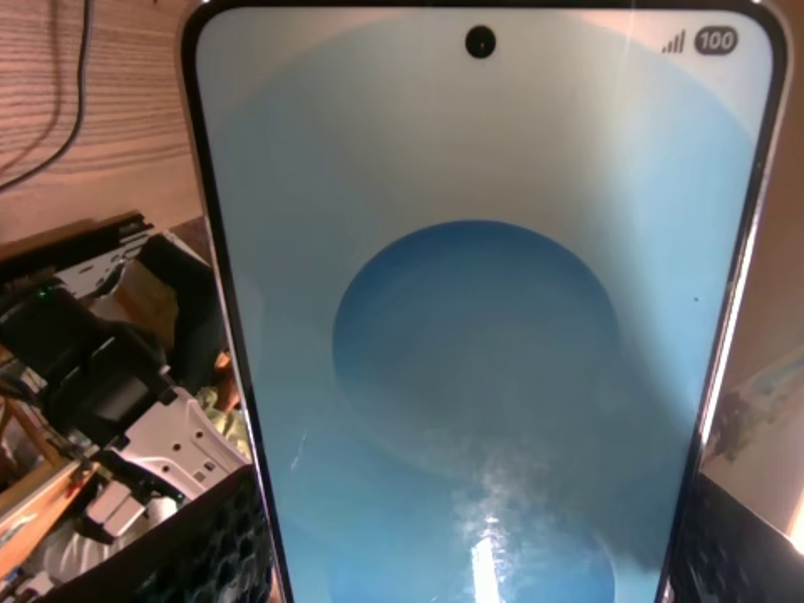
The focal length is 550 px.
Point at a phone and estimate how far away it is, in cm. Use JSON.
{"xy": [481, 161], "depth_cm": 6.6}
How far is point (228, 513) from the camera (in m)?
0.075
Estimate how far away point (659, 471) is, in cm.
8.2
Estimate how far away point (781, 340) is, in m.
0.923
